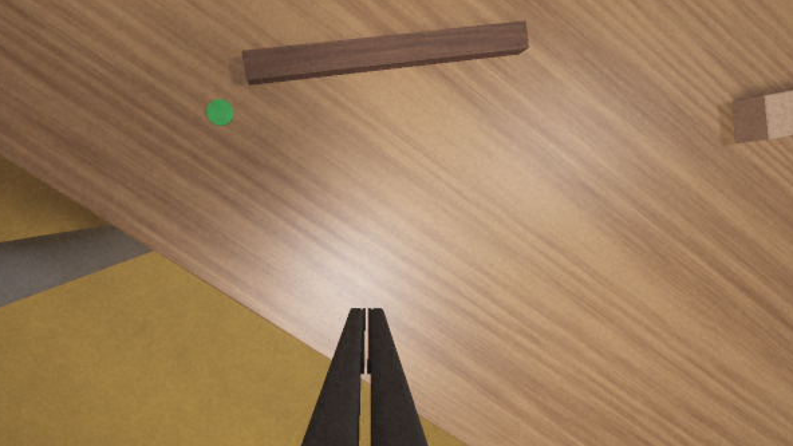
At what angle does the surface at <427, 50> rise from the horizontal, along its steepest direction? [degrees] 0
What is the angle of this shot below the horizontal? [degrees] 78
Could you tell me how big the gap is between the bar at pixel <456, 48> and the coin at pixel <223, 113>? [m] 0.02
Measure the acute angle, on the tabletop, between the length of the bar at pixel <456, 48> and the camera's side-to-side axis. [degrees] 8
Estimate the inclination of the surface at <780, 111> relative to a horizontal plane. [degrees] 0
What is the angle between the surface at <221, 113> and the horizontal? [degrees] 0
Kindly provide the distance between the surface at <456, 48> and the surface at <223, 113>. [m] 0.18
